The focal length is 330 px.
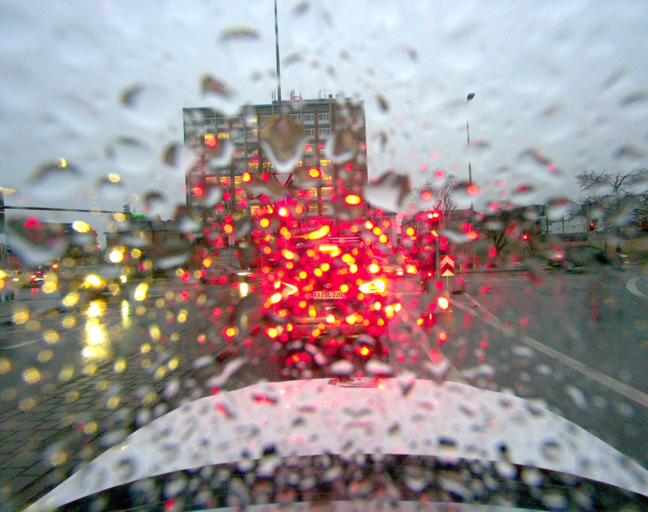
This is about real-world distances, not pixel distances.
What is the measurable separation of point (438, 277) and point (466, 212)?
256 centimetres

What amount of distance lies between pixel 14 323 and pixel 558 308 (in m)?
15.3

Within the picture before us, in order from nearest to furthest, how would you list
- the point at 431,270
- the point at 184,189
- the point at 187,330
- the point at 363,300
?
1. the point at 363,300
2. the point at 187,330
3. the point at 431,270
4. the point at 184,189

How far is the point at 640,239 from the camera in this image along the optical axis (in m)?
50.3

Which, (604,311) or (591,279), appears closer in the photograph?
(604,311)

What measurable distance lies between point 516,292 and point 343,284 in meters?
9.01

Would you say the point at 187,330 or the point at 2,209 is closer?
the point at 187,330

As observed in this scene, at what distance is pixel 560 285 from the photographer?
1218cm

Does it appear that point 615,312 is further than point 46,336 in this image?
No

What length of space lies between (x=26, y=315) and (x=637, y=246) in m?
72.1

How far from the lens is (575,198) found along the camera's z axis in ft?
143

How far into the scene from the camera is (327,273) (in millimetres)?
4860

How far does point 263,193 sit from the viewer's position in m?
12.8

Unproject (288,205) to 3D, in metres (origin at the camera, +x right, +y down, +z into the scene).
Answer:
(-1.30, -1.92, 12.89)

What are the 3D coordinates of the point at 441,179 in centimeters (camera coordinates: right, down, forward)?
(543, -344, 1487)

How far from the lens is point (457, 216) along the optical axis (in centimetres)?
1480

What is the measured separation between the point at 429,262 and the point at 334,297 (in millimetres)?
8404

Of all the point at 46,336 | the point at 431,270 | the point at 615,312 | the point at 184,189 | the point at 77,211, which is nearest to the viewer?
the point at 615,312

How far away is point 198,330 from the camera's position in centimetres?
650

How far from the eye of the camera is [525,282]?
528 inches

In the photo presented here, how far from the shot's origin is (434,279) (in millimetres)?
12145

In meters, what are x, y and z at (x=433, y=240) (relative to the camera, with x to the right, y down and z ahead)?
(4.17, -0.56, 12.28)

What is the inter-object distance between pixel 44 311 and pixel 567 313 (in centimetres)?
1660
